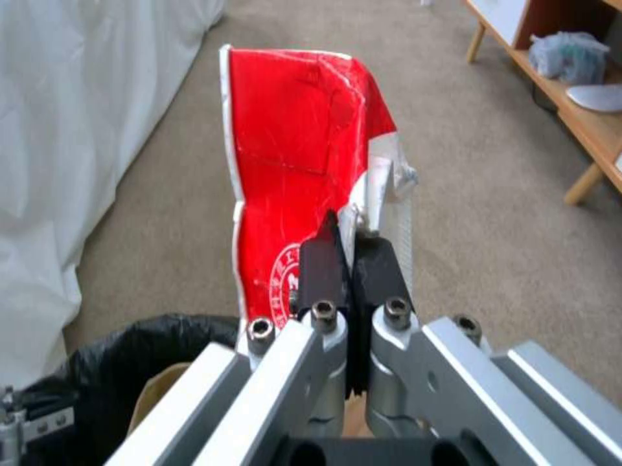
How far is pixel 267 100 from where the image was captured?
134 mm

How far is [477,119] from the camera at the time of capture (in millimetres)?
1133

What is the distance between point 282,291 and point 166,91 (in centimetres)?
115.8

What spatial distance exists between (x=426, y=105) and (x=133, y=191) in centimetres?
101.6

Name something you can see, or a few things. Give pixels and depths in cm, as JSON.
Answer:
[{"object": "packet", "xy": [297, 149], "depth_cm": 13.4}]

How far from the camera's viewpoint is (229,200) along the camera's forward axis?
874mm

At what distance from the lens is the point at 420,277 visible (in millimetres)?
734

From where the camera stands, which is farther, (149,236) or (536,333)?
(149,236)

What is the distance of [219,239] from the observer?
2.595ft

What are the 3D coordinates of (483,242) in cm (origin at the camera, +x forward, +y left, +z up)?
(79.9, -43.4, -1.7)

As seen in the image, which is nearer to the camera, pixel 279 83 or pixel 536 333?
pixel 279 83

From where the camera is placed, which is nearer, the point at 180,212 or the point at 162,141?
the point at 180,212

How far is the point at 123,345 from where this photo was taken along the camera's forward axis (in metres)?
0.250

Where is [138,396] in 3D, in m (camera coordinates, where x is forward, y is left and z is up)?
(0.263, 0.147, -0.103)

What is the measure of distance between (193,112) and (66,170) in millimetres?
492

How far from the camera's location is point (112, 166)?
834 millimetres

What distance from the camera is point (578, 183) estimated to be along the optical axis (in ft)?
2.806

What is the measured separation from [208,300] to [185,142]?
50.5 cm
